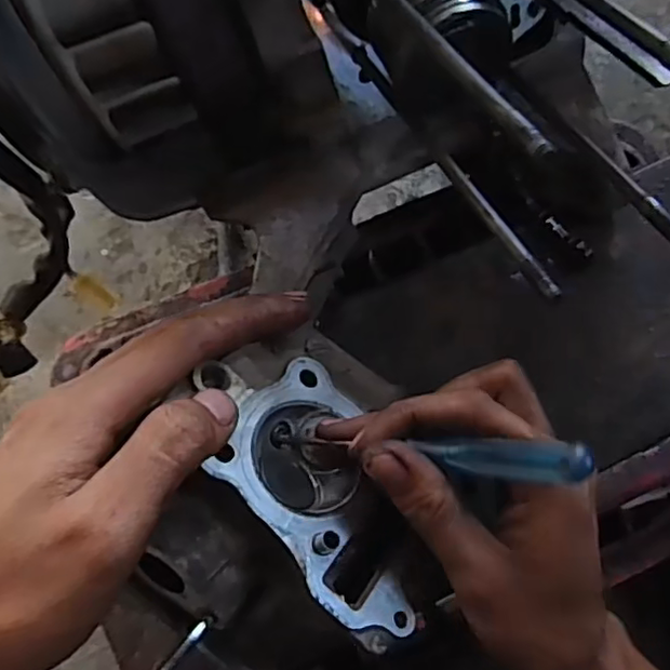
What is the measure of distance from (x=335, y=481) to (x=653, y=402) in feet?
0.652

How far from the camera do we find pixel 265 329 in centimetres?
27.0

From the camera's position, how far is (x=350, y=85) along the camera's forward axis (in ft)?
1.064

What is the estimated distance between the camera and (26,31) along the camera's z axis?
0.289 meters

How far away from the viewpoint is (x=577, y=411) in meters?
0.345

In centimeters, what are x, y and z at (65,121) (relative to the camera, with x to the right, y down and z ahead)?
(-10.7, -8.5, 30.8)

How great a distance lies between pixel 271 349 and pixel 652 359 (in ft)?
0.726

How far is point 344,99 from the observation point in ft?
1.085

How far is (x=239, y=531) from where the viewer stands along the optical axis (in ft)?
0.821

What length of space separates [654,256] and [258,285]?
0.231m

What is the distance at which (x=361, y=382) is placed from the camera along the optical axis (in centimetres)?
29.5

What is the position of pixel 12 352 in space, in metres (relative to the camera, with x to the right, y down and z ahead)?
(-0.157, 0.013, 0.365)

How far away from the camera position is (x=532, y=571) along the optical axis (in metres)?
0.222

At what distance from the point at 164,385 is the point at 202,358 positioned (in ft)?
0.057

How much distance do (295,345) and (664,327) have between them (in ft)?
0.722

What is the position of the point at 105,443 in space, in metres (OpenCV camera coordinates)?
(-0.071, 0.037, 0.224)

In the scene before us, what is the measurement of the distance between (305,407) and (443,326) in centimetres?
13.6

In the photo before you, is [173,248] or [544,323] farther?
[173,248]

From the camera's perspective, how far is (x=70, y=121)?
30.9cm
